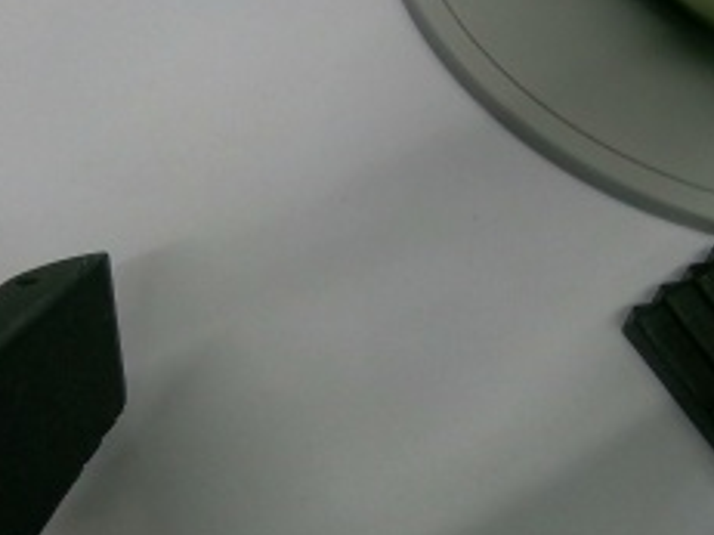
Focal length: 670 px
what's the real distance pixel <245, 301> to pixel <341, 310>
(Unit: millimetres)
Somewhere around 16 mm.
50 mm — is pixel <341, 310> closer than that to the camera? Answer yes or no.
no
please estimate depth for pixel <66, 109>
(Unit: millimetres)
Close to 123 mm.
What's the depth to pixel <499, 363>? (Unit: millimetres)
Close to 108 mm.
